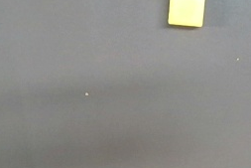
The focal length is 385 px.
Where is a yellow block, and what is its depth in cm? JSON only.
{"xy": [187, 7], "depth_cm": 54.3}
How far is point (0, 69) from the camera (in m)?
0.61
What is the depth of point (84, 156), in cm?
63.8
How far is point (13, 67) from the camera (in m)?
0.61
